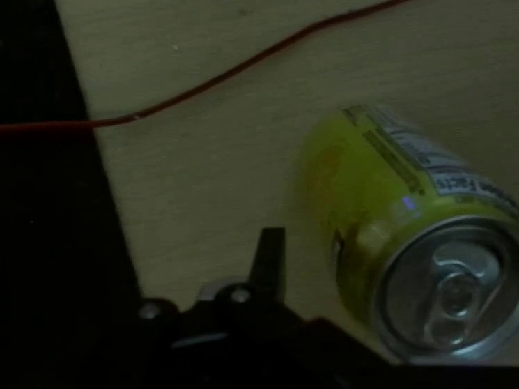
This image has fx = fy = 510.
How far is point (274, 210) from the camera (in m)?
0.27
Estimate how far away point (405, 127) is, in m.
0.20
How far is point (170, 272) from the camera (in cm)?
27.2
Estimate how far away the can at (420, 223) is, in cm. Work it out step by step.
True size ≈ 5.9 cm
Edge pixels: (344, 307), (472, 168)
Size in pixels = sqrt((472 - 344)^2 + (307 - 168)^2) = 189 px
Depth = focal length * true size / size in pixels = 510 * 5.9 / 189 = 15.9 cm
